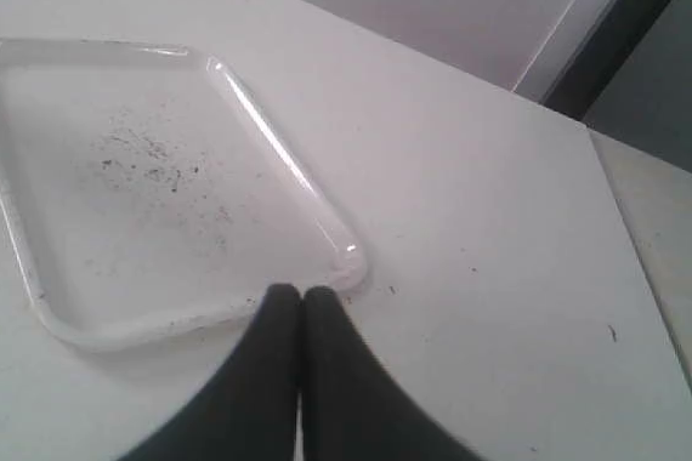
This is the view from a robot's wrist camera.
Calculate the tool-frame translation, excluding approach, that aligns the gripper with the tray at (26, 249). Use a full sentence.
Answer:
To line the gripper up with the tray at (26, 249) in its own frame, it should move 13.6cm to the left and 6.9cm down.
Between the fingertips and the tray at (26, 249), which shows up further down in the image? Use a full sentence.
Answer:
In the image, the fingertips appear further down.
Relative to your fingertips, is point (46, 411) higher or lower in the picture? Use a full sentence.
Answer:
In the picture, point (46, 411) appears lower than the fingertips.
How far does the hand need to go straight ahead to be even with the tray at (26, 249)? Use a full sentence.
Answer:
The remaining forward travel before the fingers are even with the tray at (26, 249) is 16.9cm.
